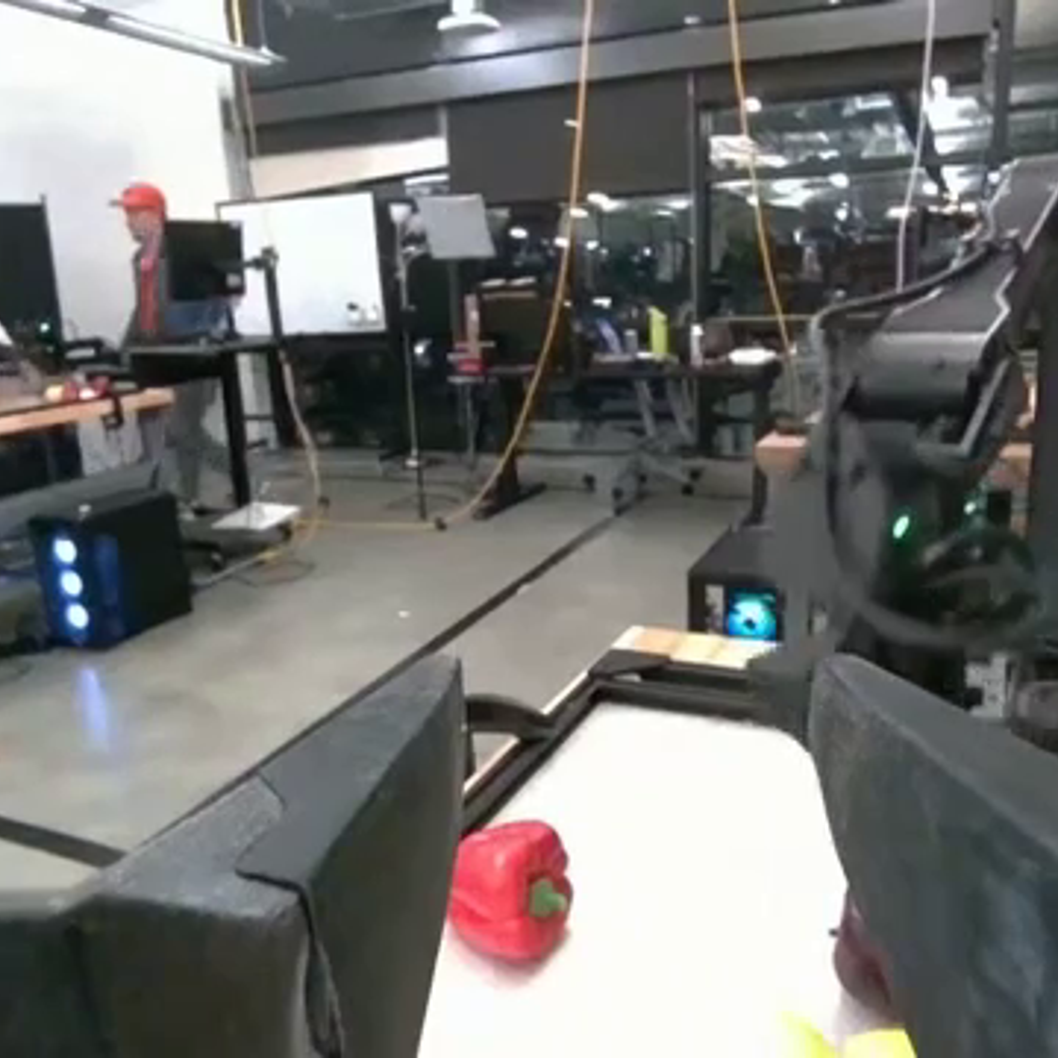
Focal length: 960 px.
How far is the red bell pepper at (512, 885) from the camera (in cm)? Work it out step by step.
Physical size ≈ 7.0 cm
Endpoints: (500, 955), (524, 825)
Apparent size = √((524 - 500)² + (955 - 825)²) = 132 px
Depth = focal length × physical size / apparent size = 960 × 7.0 / 132 = 50.9 cm
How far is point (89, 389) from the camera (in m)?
3.316
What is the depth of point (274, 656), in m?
3.103
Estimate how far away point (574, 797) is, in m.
0.688
